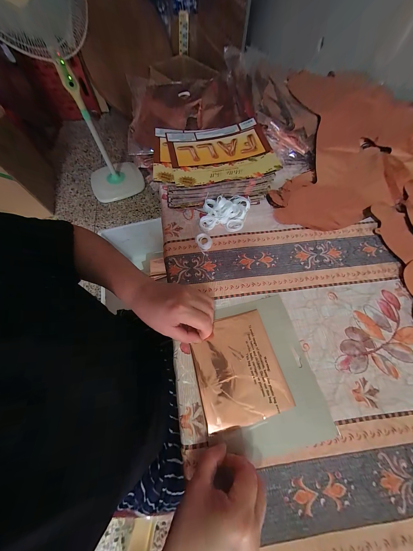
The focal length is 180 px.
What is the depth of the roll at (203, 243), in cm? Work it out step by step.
Endpoints: (198, 234), (209, 249)
True size ≈ 3.6 cm
Size in pixels = √((209 - 198)² + (249 - 234)²) = 19 px
Depth = focal length × true size / size in pixels = 180 × 3.6 / 19 = 34.1 cm
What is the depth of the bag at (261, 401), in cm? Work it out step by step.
Endpoints: (231, 306), (280, 455)
True size ≈ 22.9 cm
Size in pixels = √((280 - 231)² + (455 - 306)²) = 157 px
Depth = focal length × true size / size in pixels = 180 × 22.9 / 157 = 26.3 cm
